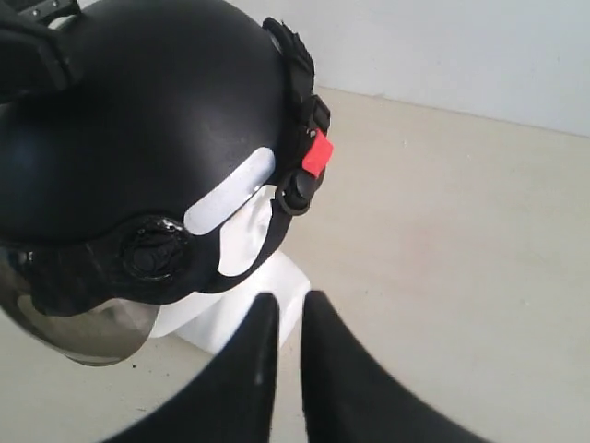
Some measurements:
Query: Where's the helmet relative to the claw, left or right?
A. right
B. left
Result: B.
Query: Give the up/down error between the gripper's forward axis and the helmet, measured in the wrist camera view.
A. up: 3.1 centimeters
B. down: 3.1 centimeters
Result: A.
